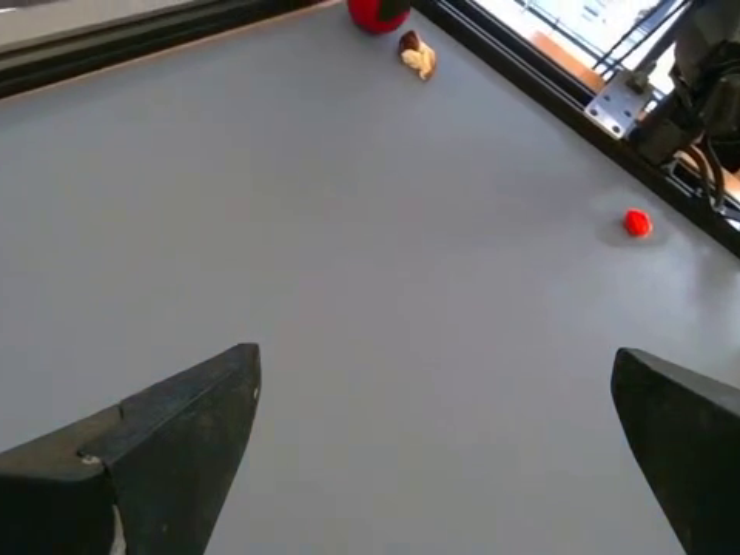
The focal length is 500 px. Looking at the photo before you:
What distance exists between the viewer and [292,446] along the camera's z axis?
0.252 meters

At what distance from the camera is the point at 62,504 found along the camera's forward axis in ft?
0.171

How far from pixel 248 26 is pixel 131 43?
10.9 cm

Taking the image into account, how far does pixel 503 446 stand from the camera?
29.7 cm

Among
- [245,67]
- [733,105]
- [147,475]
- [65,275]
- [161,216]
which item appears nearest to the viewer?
[147,475]

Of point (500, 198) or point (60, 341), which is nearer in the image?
point (60, 341)

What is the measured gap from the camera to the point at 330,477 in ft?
0.822

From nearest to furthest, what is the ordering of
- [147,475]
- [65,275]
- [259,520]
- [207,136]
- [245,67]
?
1. [147,475]
2. [259,520]
3. [65,275]
4. [207,136]
5. [245,67]

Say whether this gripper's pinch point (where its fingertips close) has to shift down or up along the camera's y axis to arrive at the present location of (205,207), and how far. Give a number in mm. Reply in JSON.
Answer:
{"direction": "up", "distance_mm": 64}

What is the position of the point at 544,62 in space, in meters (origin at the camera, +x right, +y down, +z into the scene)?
(0.206, -0.252, 0.583)

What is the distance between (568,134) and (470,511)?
42.6cm

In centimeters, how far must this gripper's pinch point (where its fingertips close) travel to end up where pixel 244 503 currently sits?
16.3

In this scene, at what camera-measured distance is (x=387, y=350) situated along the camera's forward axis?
0.305m

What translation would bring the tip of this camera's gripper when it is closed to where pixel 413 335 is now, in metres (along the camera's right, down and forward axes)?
(0.016, 0.017, 0.209)

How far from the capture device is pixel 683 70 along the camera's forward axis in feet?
1.556

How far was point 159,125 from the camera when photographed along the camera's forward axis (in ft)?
1.108

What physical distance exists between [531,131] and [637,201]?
5.26 inches

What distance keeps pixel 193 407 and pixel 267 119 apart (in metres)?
0.336

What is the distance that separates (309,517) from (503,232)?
268 millimetres

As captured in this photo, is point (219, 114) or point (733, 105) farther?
point (733, 105)

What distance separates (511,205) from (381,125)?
0.431 ft

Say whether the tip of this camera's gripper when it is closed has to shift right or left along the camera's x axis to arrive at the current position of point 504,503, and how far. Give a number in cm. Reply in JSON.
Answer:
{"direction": "right", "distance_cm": 6.4}

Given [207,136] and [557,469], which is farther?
[207,136]

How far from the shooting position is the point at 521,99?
1.799 feet

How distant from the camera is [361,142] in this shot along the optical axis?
406 mm

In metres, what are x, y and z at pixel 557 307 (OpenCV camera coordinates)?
(0.144, 0.023, 0.382)

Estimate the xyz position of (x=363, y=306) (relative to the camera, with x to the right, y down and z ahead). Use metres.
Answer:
(-0.004, 0.018, 0.317)
